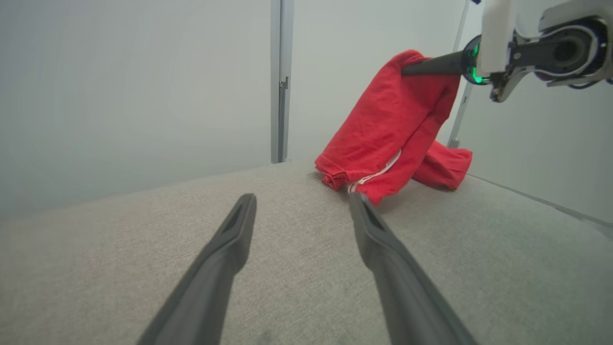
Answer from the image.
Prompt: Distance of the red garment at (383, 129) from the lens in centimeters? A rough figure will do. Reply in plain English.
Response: Looks like 31 centimeters.

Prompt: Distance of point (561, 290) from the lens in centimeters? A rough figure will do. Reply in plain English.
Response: Looks like 21 centimeters.

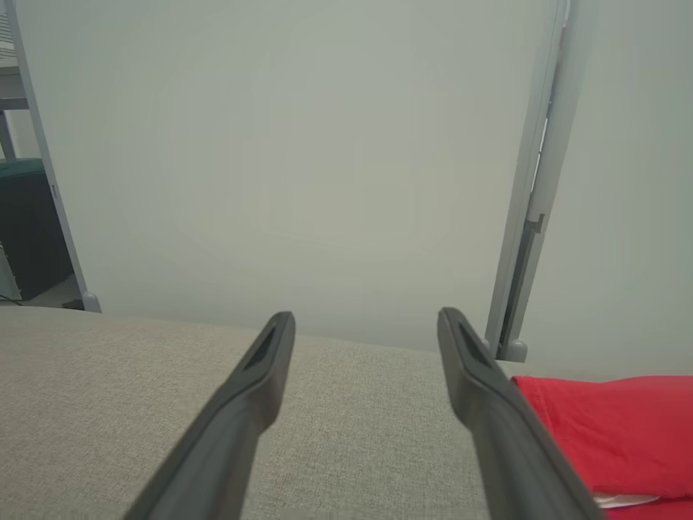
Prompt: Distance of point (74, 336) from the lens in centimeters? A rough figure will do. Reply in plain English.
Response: Looks like 51 centimeters.

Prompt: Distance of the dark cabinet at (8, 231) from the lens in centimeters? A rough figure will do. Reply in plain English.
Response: Looks like 124 centimeters.

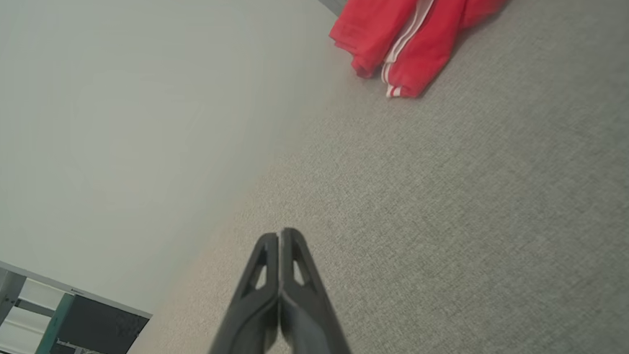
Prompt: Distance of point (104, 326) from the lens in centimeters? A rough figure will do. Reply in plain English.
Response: Looks like 149 centimeters.

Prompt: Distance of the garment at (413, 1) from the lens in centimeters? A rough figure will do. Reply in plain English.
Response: Looks like 28 centimeters.

